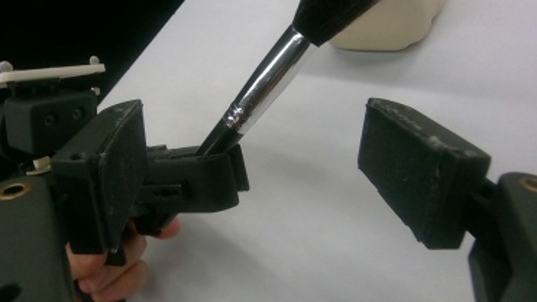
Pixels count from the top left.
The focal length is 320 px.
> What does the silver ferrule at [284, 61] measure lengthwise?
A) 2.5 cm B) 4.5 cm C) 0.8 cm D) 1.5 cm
B
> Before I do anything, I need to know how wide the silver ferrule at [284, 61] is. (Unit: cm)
1.2 cm
